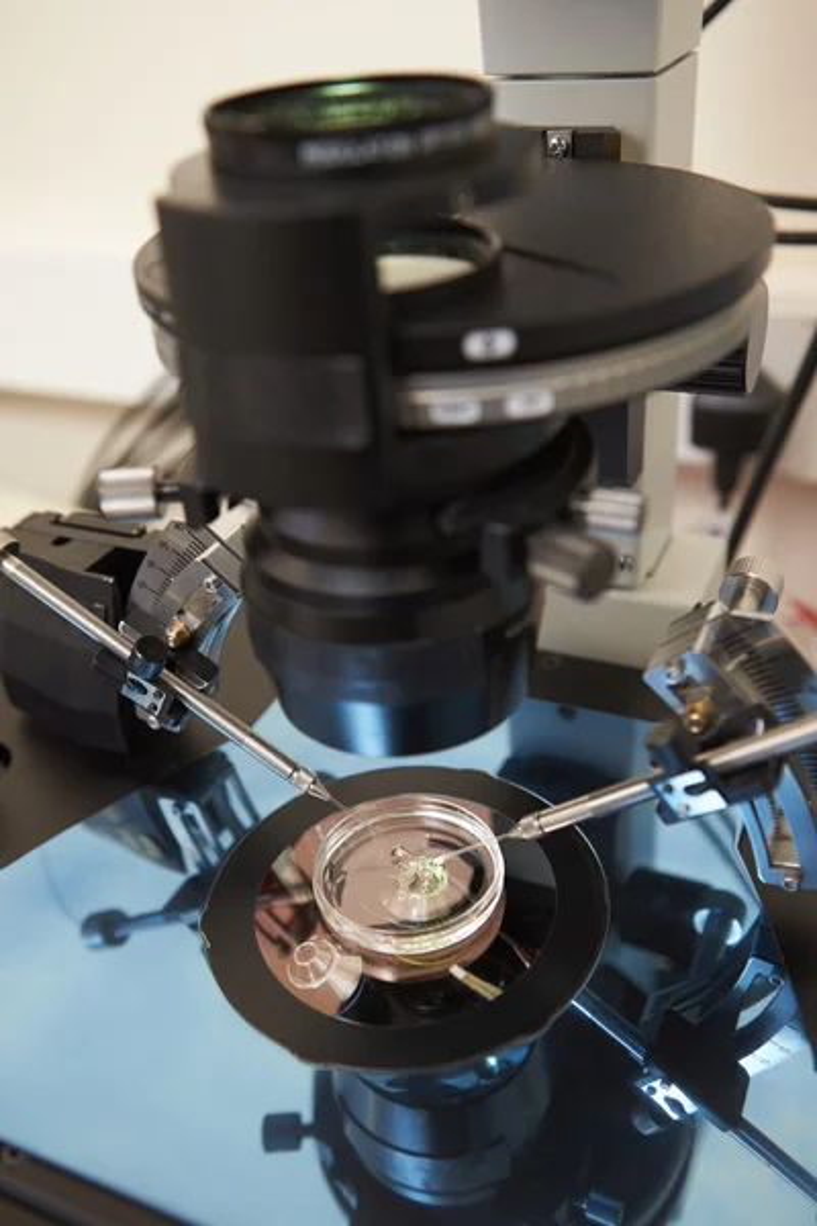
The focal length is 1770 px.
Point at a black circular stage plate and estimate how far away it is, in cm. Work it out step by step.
Pixel: (417, 1008)
Edges: (209, 959), (605, 922)
Size in the image = sqrt((605 - 209)^2 + (959 - 922)^2) = 398 px
Actual size ≈ 11.9 cm
Distance = focal length * actual size / size in the image = 1770 * 11.9 / 398 = 52.9 cm
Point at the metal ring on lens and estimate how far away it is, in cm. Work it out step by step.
Pixel: (572, 372)
Edges: (401, 413), (764, 307)
Size in the image = sqrt((764 - 401)^2 + (413 - 307)^2) = 378 px
Actual size ≈ 8.3 cm
Distance = focal length * actual size / size in the image = 1770 * 8.3 / 378 = 38.9 cm
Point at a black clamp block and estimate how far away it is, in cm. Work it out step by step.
Pixel: (687, 752)
Edges: (650, 759), (781, 765)
Size in the image = sqrt((781 - 650)^2 + (765 - 759)^2) = 131 px
Actual size ≈ 3.4 cm
Distance = focal length * actual size / size in the image = 1770 * 3.4 / 131 = 45.9 cm
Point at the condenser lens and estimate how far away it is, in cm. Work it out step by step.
Pixel: (350, 125)
Edges: (211, 137), (489, 111)
Size in the image = sqrt((489 - 211)^2 + (137 - 111)^2) = 279 px
Actual size ≈ 6.1 cm
Distance = focal length * actual size / size in the image = 1770 * 6.1 / 279 = 38.7 cm
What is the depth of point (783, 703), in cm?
48.4
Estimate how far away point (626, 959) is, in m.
0.537
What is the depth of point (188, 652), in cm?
56.4
